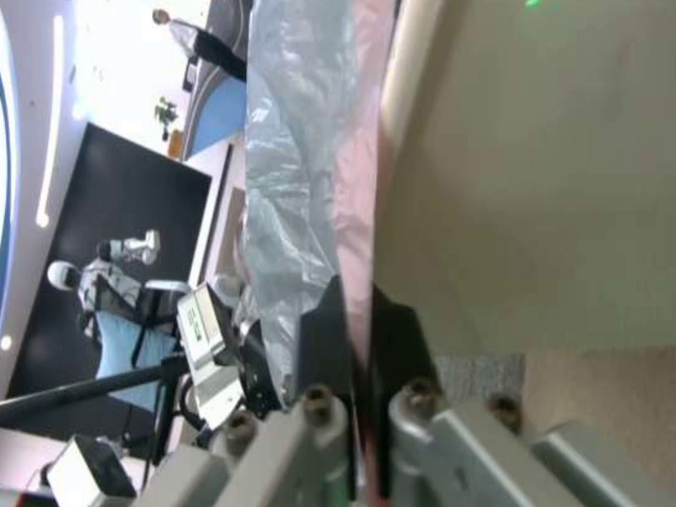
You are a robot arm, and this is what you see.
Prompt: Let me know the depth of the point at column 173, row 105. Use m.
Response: approx. 5.28 m

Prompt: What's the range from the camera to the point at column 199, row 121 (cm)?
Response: approx. 515 cm

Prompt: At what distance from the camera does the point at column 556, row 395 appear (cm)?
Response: approx. 50 cm

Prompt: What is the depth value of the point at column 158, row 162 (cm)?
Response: approx. 536 cm

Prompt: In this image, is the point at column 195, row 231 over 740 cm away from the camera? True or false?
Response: false

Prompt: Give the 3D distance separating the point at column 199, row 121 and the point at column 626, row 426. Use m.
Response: approx. 5.35 m

